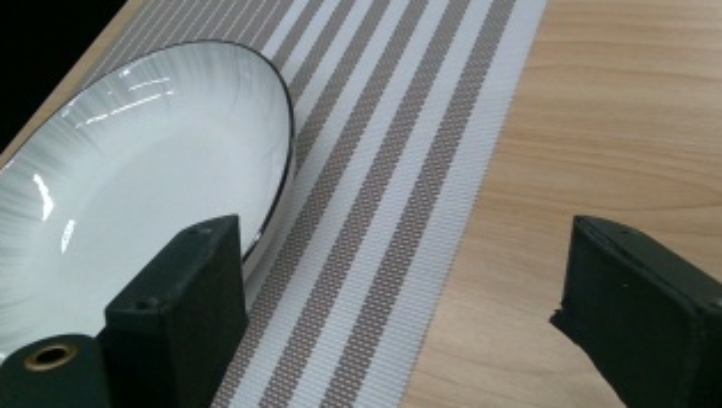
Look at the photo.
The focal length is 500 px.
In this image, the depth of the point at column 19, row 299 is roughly 9.0 in.
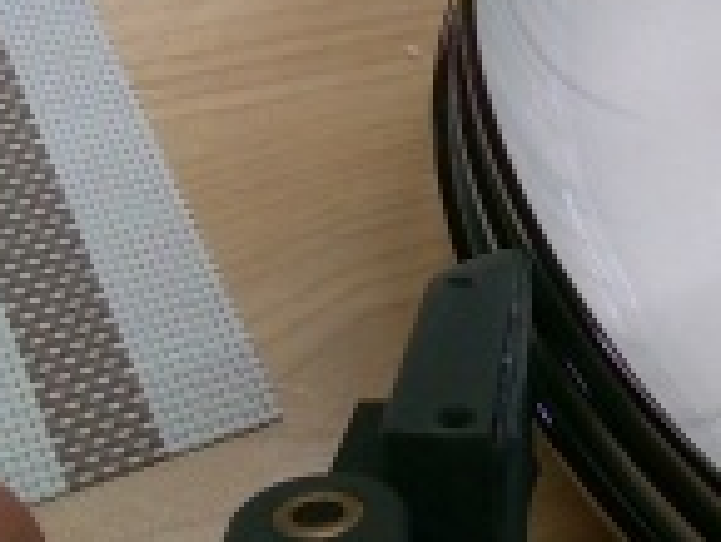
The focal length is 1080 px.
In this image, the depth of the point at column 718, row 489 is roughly 3.3 in.
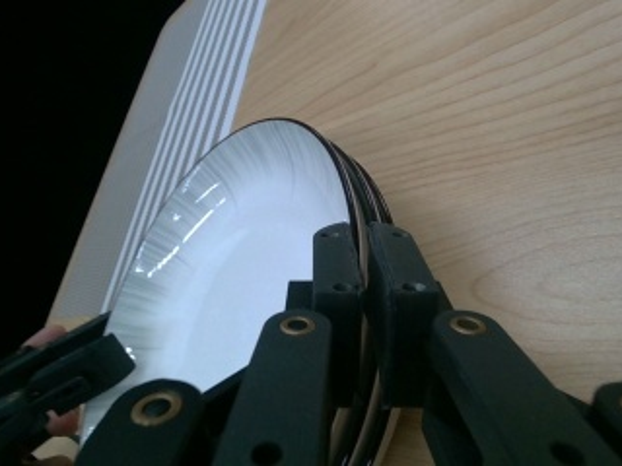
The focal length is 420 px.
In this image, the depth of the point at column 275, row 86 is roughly 12.0 in.
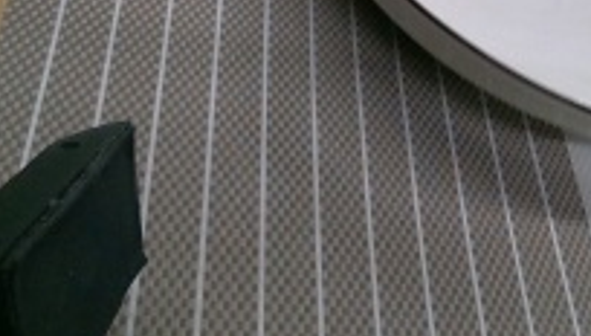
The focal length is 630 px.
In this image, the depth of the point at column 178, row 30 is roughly 6.3 in.
